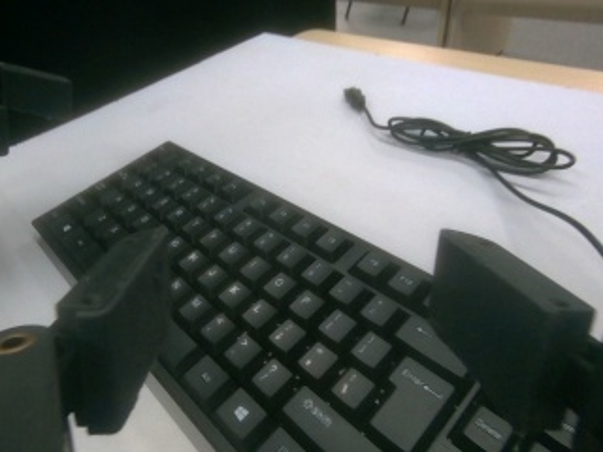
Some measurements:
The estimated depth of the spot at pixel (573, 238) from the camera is 9.8 in.
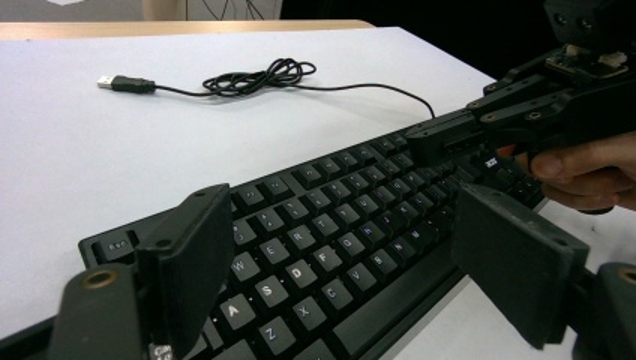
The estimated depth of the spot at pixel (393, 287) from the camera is 7.2 in.
